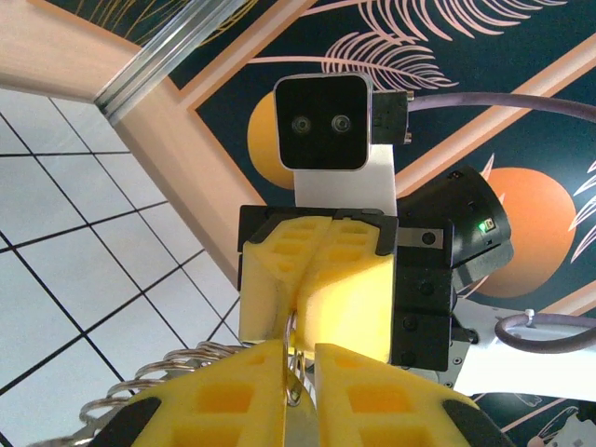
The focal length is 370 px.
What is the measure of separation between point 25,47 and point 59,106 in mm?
81

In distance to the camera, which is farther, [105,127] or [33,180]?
[105,127]

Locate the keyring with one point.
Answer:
(292, 340)

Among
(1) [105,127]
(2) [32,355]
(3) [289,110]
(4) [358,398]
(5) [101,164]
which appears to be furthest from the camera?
(1) [105,127]

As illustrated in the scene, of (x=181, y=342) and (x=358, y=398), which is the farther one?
(x=181, y=342)

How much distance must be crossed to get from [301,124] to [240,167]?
1.711 feet

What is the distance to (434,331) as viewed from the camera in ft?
0.53

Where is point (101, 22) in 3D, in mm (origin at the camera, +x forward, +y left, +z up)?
(502, 268, 279)

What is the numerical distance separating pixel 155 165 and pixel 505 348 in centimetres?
63.3

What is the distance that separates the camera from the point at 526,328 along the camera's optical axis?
0.920ft

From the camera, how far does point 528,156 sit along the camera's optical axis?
0.60m

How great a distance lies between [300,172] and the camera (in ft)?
0.61

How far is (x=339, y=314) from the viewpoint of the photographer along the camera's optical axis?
100 millimetres

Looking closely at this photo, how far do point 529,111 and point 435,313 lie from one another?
573 millimetres

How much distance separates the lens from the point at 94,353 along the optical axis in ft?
1.09

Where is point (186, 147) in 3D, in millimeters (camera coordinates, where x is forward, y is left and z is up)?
(680, 203, 144)

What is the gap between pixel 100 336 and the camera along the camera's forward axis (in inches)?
13.75

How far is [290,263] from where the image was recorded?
11.1 centimetres
